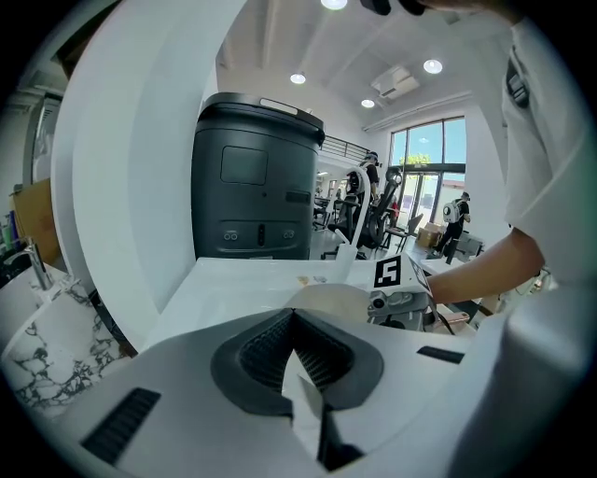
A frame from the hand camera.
> Is the spot at pixel (224, 214) farther from the camera than the spot at pixel (186, 246), or is it the other way around?
the spot at pixel (224, 214)
> Is the spot at pixel (189, 190) farther from the camera than the spot at pixel (305, 150), or is it the other way around?
the spot at pixel (305, 150)
> Is the spot at pixel (303, 291) farther from the camera than the spot at pixel (401, 166), or is it the other way around?
the spot at pixel (401, 166)
> What distance is the spot at pixel (346, 302) from the camera at? Roughly is fine. Don't use digits.
thirty-six centimetres
